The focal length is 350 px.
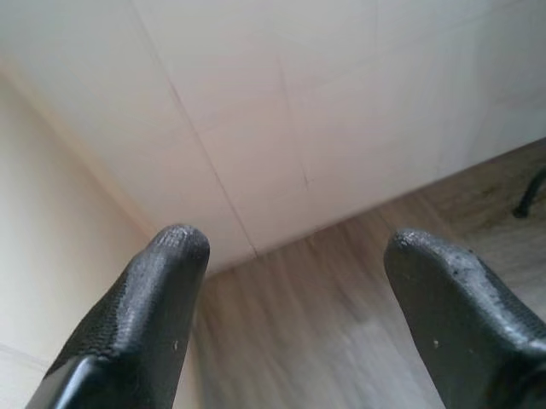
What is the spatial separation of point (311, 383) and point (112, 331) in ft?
2.70

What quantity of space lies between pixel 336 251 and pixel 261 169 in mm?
329

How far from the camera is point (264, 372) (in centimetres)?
81.2

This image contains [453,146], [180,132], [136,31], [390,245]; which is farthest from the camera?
[453,146]

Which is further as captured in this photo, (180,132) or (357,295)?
(357,295)

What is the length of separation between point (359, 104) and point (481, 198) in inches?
19.11

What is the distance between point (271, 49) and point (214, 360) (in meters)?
0.71

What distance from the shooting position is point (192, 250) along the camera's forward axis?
90 millimetres

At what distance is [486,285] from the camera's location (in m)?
0.07

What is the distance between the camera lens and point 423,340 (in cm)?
8.6

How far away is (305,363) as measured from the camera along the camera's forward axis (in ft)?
2.64

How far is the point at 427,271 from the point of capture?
80mm

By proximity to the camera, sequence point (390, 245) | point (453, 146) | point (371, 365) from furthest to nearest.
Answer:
point (453, 146)
point (371, 365)
point (390, 245)

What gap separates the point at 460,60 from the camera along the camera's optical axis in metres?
0.77

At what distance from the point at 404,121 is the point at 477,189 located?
351 mm

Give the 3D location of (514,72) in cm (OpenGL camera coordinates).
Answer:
(57.9, 32.4, -82.5)

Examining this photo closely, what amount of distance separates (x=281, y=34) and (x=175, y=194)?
1.349 feet

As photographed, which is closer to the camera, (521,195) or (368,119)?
(368,119)

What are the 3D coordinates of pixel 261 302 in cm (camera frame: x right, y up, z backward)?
(-3.2, -25.4, -91.4)

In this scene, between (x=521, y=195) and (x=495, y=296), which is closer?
(x=495, y=296)

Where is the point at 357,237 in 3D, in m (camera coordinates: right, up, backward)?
(0.234, -0.087, -0.971)

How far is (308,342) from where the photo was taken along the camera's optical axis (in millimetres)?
830

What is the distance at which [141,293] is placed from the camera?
0.06 m
